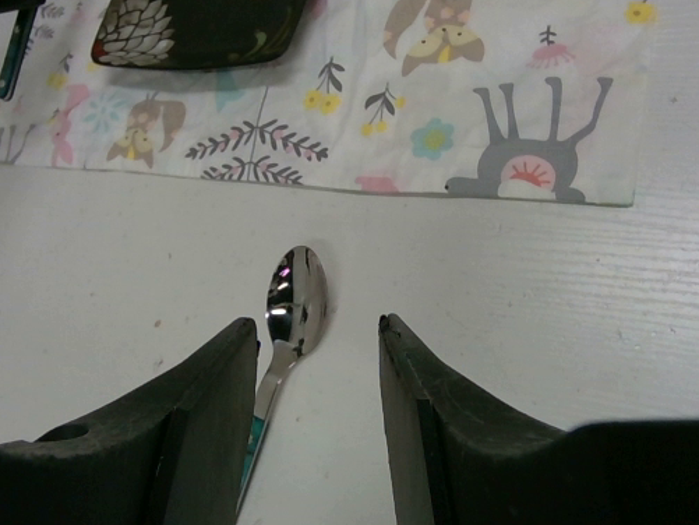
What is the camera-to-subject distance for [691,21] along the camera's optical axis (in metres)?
0.277

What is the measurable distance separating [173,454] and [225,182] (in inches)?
12.50

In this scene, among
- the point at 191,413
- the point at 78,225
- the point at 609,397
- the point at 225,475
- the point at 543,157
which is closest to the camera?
the point at 191,413

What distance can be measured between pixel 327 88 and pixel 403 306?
0.504 feet

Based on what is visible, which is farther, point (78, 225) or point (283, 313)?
point (78, 225)

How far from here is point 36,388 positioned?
0.393 metres

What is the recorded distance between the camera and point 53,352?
1.298ft

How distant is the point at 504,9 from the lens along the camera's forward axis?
1.050 feet

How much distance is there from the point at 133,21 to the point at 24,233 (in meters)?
0.196

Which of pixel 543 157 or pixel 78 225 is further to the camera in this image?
pixel 78 225

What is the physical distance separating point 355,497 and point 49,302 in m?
0.279

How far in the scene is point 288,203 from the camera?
13.69 inches

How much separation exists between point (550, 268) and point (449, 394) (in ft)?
0.657

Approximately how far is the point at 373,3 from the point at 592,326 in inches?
9.56

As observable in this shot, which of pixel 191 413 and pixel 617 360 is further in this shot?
pixel 617 360

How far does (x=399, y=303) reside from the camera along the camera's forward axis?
299 millimetres

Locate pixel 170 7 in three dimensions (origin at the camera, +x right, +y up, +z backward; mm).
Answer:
(-144, 205, -435)

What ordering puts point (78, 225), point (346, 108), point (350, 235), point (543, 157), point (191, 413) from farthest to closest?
1. point (78, 225)
2. point (346, 108)
3. point (350, 235)
4. point (543, 157)
5. point (191, 413)

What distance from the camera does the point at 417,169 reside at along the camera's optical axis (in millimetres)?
315

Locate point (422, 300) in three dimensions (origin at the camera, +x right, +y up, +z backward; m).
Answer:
(0.038, -0.020, -0.295)

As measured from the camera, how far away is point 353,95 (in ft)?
1.134

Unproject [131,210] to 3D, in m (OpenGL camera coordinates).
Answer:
(-0.161, 0.039, -0.403)

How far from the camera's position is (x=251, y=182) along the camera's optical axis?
364 mm
